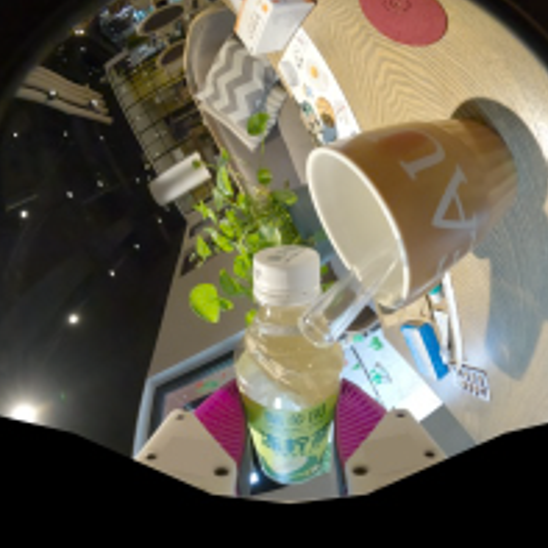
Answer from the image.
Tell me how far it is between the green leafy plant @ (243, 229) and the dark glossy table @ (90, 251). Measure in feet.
10.8 ft

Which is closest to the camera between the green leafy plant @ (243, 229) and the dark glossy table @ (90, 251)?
The green leafy plant

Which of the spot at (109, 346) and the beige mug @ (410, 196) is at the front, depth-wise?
The beige mug @ (410, 196)

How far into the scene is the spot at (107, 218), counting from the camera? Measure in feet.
10.5 ft

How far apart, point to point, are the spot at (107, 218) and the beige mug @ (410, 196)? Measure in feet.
14.1 ft

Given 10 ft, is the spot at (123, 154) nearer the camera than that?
No

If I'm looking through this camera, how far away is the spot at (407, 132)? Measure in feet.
0.3 ft

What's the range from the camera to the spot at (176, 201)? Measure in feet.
18.7 ft

